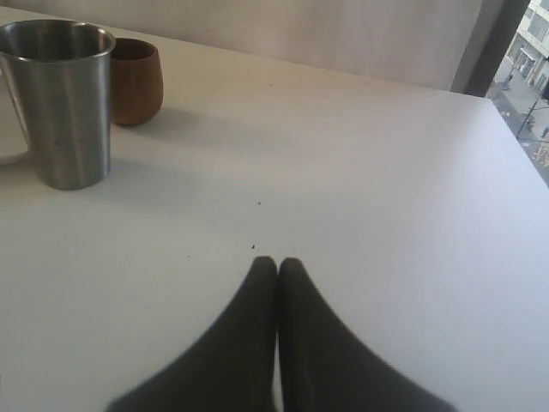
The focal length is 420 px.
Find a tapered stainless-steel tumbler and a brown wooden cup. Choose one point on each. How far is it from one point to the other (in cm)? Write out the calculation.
Tapered stainless-steel tumbler: pixel (77, 113), depth ≈ 33.9 cm
Brown wooden cup: pixel (135, 70), depth ≈ 44.0 cm
Difference in the image plane ≈ 6.3 cm
Depth difference = 44.0 − 33.9 = 10.1 cm
Distance = √(difference in the image plane² + depth difference²) = √(6.3² + 10.1²) = 11.9 cm
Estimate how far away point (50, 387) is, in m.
0.24
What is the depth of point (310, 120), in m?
0.57
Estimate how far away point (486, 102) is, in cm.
71.6
